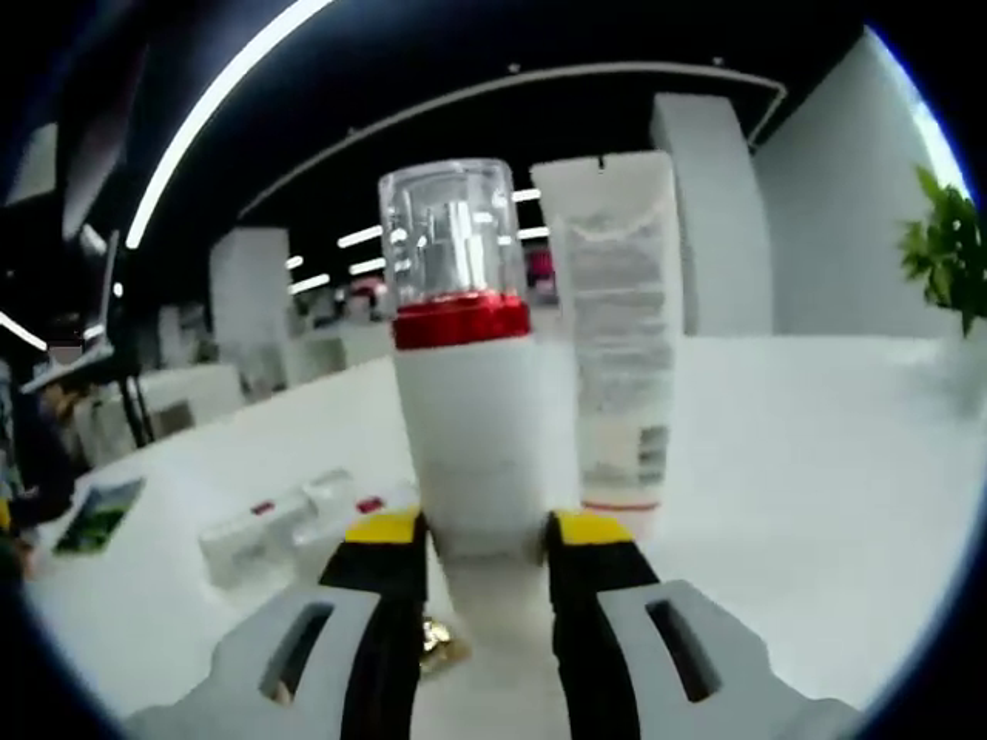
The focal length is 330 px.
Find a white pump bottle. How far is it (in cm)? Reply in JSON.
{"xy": [463, 417], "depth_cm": 8.4}
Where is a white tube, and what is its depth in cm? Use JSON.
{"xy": [613, 330], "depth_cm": 12.0}
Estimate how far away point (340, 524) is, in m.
0.152
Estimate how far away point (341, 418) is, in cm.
42.9
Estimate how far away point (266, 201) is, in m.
3.086
